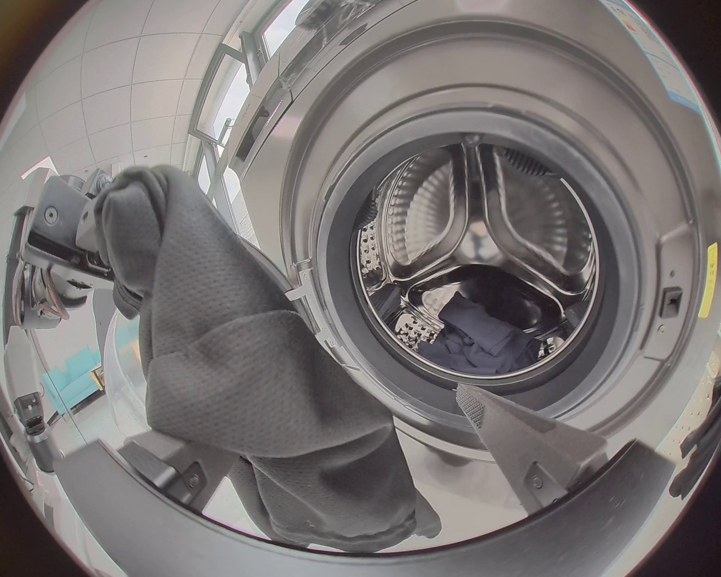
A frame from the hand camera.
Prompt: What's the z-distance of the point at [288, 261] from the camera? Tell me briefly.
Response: Roughly 28.4 cm.

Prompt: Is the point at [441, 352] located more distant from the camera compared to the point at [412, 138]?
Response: Yep.

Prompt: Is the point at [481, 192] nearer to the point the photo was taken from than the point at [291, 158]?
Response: Nope.

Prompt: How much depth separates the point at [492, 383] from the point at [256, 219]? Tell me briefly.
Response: 7.9 cm farther.

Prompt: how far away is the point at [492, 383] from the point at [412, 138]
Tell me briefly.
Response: Looks like 29.5 cm.

